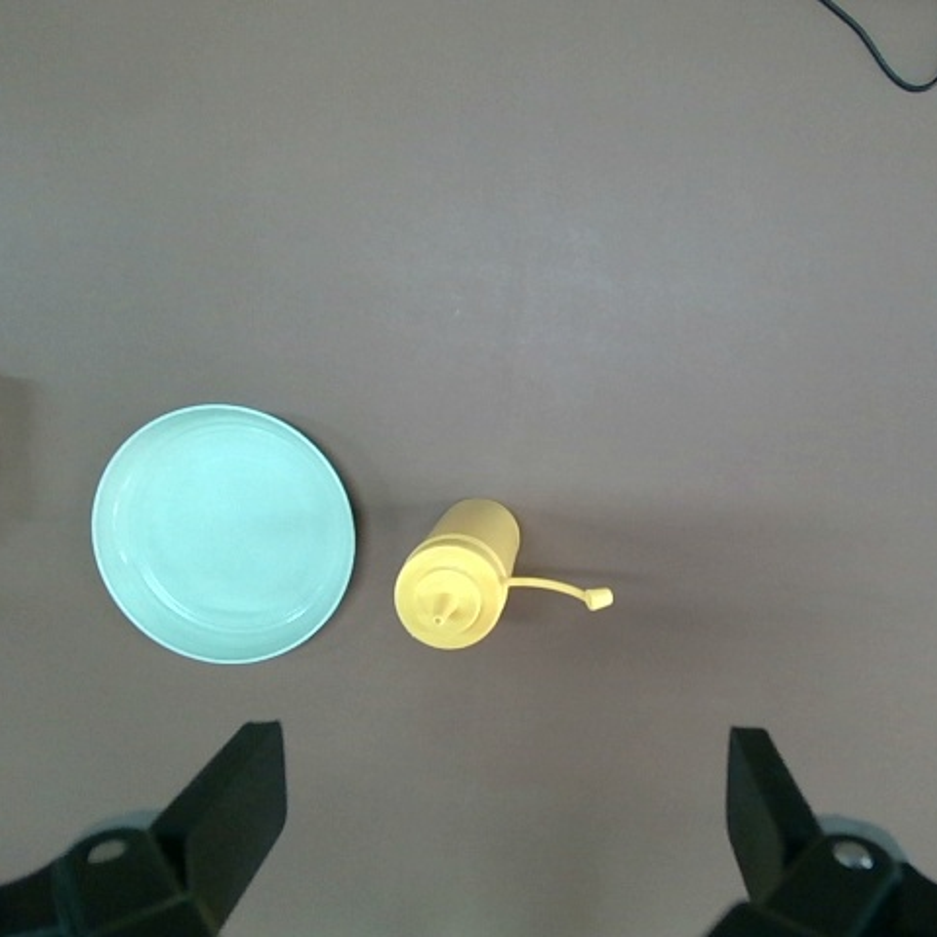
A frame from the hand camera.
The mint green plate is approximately 198 mm in width.
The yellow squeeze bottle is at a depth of 418 mm.
